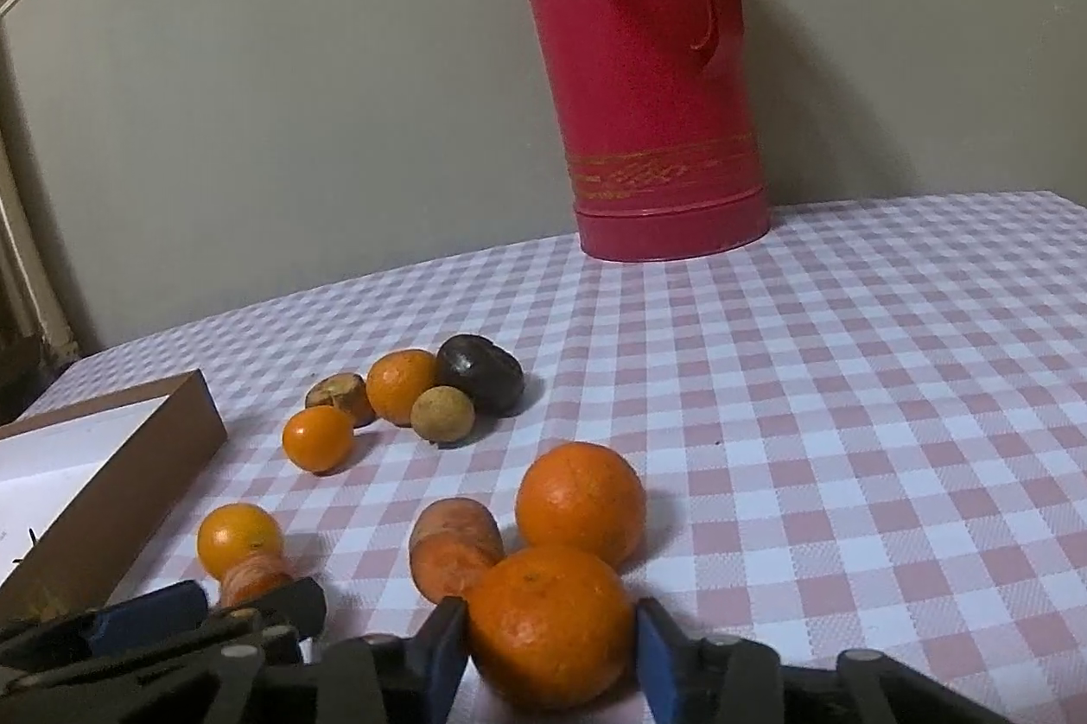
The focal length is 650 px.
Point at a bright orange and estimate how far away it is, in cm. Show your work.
Position in the image: (401, 375)
Endpoints: (378, 415), (420, 349)
Apparent size = sqrt((420 - 378)^2 + (415 - 349)^2) = 78 px
True size: about 3.6 cm
Distance = focal length * true size / apparent size = 650 * 3.6 / 78 = 30.0 cm
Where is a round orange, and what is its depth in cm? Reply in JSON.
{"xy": [549, 612], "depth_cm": 12.5}
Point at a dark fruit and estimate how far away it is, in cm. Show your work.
Position in the image: (473, 363)
Endpoints: (442, 346), (518, 399)
Apparent size = sqrt((518 - 442)^2 + (399 - 346)^2) = 93 px
True size: about 4.1 cm
Distance = focal length * true size / apparent size = 650 * 4.1 / 93 = 28.7 cm
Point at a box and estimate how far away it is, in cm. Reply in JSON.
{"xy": [46, 476], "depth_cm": 36.4}
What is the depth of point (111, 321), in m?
0.691
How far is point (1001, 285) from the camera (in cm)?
30.2
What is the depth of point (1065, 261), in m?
0.312
